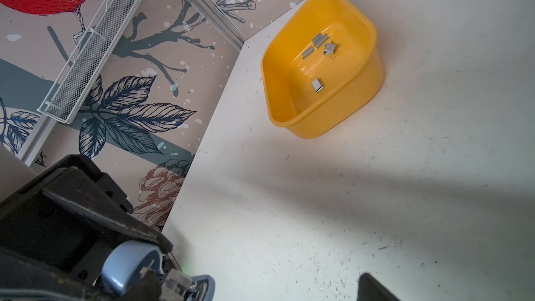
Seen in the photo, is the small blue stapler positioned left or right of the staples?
left
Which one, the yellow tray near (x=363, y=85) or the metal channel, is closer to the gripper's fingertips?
the metal channel
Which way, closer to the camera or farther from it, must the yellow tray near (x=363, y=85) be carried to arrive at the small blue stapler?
closer
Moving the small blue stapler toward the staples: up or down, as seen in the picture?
up
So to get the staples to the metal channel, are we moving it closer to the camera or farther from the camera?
closer
